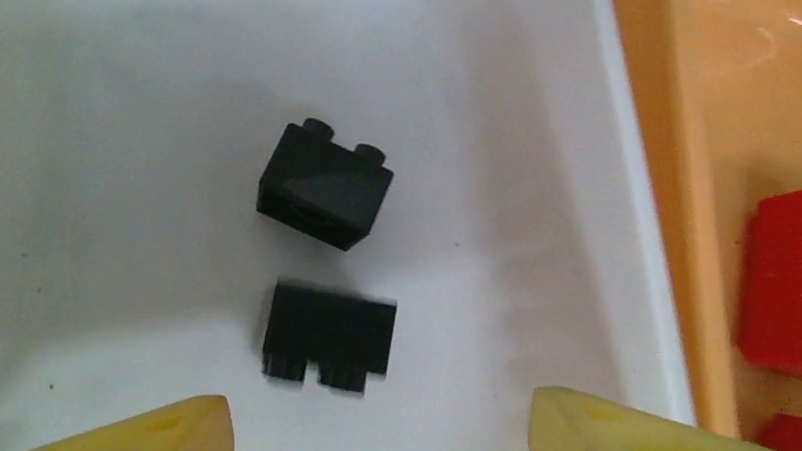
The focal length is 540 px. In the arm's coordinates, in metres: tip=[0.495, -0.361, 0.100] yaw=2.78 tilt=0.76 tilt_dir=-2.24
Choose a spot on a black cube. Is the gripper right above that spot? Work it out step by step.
Black cube: pixel (325, 188)
Going straight down, the gripper lands at: (316, 397)
Error right in the image ≈ -0.004 m
Error up in the image ≈ 0.053 m
Image right, in the arm's axes = (cos(yaw), sin(yaw)) = (cos(2.78), sin(2.78)) = (-0.935, 0.354)
Image up, in the arm's axes = (-sin(yaw), cos(yaw)) = (-0.354, -0.935)
Move = error right × image right + error up × image up = -0.004 × (-0.935, 0.354) + 0.053 × (-0.354, -0.935) = (-0.015, -0.051) m
Target = tip + move = (0.495, -0.361) + (-0.015, -0.051) = (0.480, -0.412) m
Length of the move = √((-0.015)² + (-0.051)²) = 0.053 m
Lined up (within 0.02 m)? 0.053 ≥ 0.02, so no
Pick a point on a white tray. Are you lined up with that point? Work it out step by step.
White tray: pixel (129, 44)
Going straight down, the gripper lands at: (316, 397)
Error right in the image ≈ -0.061 m
Error up in the image ≈ 0.105 m
Image right, in the arm's axes = (cos(yaw), sin(yaw)) = (cos(2.78), sin(2.78)) = (-0.935, 0.354)
Image up, in the arm's axes = (-sin(yaw), cos(yaw)) = (-0.354, -0.935)
Move = error right × image right + error up × image up = -0.061 × (-0.935, 0.354) + 0.105 × (-0.354, -0.935) = (0.020, -0.120) m
Target = tip + move = (0.495, -0.361) + (0.020, -0.120) = (0.515, -0.481) m
Length of the move = √(0.020² + (-0.120)²) = 0.122 m
Lined up (within 0.02 m)? 0.122 ≥ 0.02, so no
